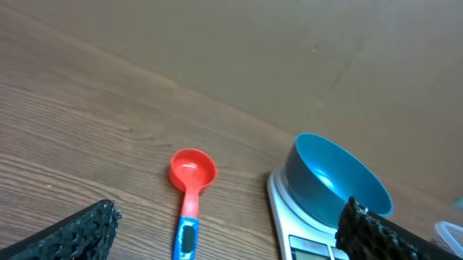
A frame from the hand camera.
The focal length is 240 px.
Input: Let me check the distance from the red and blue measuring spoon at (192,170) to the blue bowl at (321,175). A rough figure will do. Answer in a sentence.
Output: Measured point to point, the red and blue measuring spoon at (192,170) and the blue bowl at (321,175) are 25 cm apart.
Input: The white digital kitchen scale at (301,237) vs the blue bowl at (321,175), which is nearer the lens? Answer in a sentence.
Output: The nearer to the camera, of the white digital kitchen scale at (301,237) and the blue bowl at (321,175), is the white digital kitchen scale.
